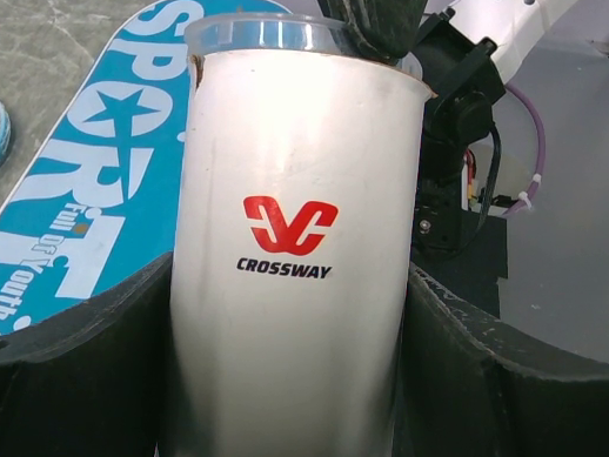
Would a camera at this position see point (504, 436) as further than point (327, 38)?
No

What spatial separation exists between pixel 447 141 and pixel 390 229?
308 mm

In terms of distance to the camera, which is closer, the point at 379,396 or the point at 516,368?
the point at 516,368

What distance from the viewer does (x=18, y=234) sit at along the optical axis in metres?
0.36

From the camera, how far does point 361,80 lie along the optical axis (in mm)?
95

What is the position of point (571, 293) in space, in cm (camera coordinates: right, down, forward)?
(23.0, 5.6, 39.2)

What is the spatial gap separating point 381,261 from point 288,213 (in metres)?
0.02

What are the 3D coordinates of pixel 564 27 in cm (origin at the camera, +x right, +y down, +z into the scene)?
(35.3, -27.3, 60.5)

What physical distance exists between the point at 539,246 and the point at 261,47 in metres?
0.40

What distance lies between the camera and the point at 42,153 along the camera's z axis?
0.42 metres

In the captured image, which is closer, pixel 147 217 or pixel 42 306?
pixel 42 306

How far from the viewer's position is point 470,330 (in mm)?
90

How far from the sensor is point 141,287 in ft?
0.38

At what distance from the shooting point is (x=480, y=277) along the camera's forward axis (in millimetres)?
397

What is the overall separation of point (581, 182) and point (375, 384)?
1.493 feet

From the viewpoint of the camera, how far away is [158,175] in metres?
0.41

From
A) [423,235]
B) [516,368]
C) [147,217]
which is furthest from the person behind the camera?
[423,235]

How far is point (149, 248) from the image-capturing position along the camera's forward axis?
35.7cm

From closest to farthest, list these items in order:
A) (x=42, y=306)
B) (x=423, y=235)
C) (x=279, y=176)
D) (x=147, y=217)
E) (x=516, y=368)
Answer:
(x=516, y=368), (x=279, y=176), (x=42, y=306), (x=147, y=217), (x=423, y=235)

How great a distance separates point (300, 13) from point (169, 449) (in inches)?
26.15

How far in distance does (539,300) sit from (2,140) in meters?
0.53

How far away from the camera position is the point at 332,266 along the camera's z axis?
0.321ft

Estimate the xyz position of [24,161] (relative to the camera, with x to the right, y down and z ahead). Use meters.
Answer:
(-0.286, -0.068, 0.466)
